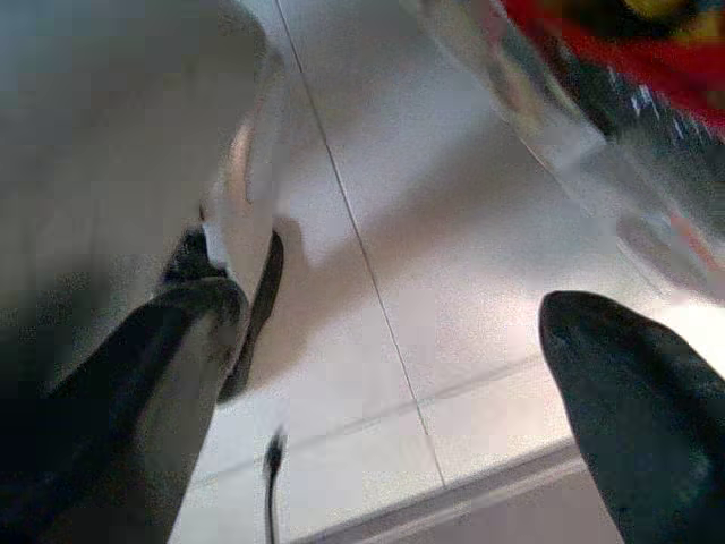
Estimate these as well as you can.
pixel (223, 304) camera distance: 89mm
distance from camera to pixel (261, 398): 549mm
dist pixel (68, 298) to pixel (261, 398): 495mm
3D dist pixel (468, 251) to pixel (223, 304): 500mm
